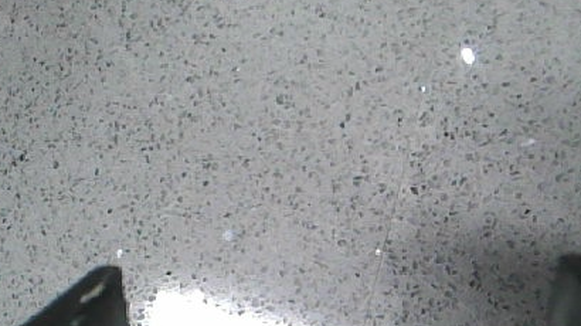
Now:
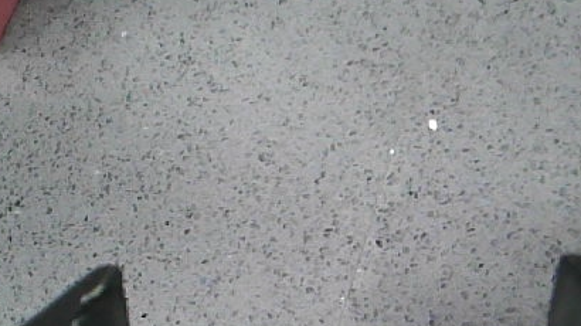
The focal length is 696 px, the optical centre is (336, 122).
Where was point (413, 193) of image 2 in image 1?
[448, 134]
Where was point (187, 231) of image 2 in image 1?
[206, 183]
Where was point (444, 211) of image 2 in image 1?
[484, 153]
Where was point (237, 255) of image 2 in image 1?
[261, 208]
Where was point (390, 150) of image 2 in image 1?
[421, 88]
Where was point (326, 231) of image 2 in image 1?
[356, 179]
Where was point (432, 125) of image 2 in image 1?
[467, 57]
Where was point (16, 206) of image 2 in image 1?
[20, 160]
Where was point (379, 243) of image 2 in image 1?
[414, 190]
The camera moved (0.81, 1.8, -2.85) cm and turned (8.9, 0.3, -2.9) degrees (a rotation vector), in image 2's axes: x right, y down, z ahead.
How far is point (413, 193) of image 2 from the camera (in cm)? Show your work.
Match in image 1: (448, 134)
Lens distortion: small
Without the rotation = (448, 134) rotated by (-8.9, -0.3, 2.9) degrees = (442, 249)
Disparity in y = 249 - 193 = 56 px
Pixels from centre = 249 - 122 = 127 px
Depth = (focal length · move down - pixels from centre · move ahead) / disparity = (696 · 1.8 - 127 · (-2.85)) / 56 = (1252.8 - (-361.95)) / 56 = 1614.75 / 56 = 28.8 cm
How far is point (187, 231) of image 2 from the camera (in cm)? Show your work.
Match in image 1: (206, 183)
Lens distortion: small
Without the rotation = (206, 183) rotated by (-8.9, -0.3, 2.9) degrees = (193, 287)
Disparity in y = 287 - 231 = 56 px
Pixels from centre = 287 - 122 = 165 px
Depth = (focal length · move down - pixels from centre · move ahead) / disparity = (696 · 1.8 - 165 · (-2.85)) / 56 = (1252.8 - (-470.25)) / 56 = 1723.05 / 56 = 30.8 cm
